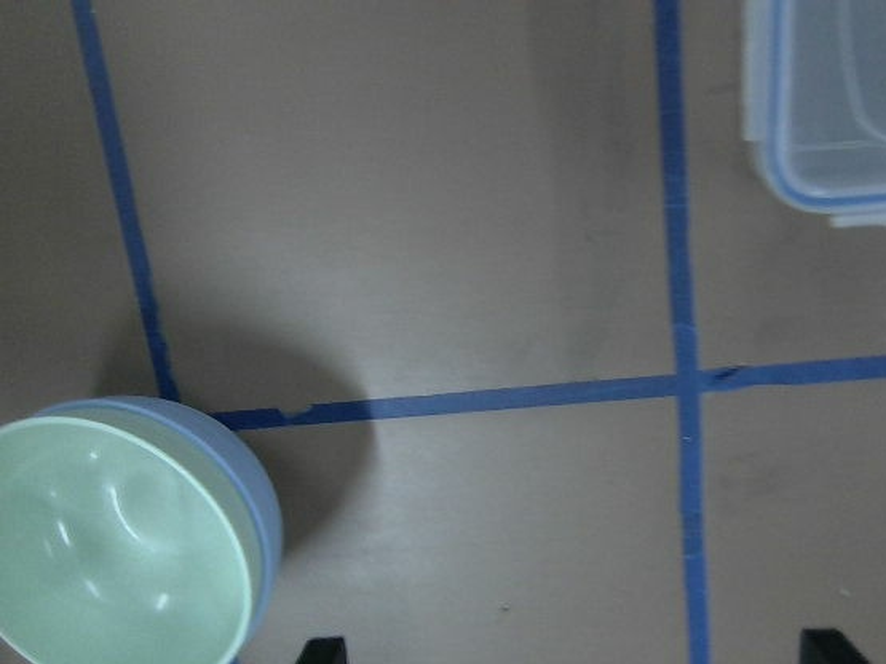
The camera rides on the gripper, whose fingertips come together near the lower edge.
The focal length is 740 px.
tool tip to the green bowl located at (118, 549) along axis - 19.8 centimeters.
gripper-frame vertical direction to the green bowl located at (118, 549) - Down.
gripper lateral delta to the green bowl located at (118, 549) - 20.6 centimeters to the left.
